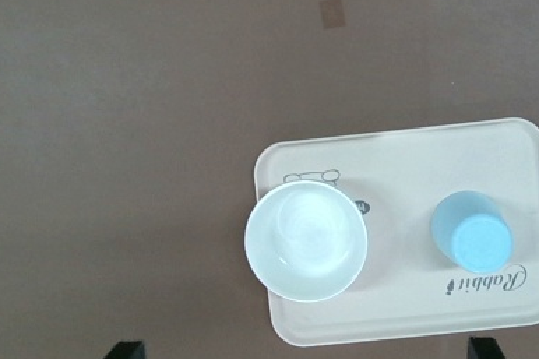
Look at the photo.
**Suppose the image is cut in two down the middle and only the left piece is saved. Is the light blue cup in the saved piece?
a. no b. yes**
a. no

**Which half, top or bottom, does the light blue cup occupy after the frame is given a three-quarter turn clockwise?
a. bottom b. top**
b. top

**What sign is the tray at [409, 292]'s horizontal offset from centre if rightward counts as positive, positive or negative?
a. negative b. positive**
b. positive

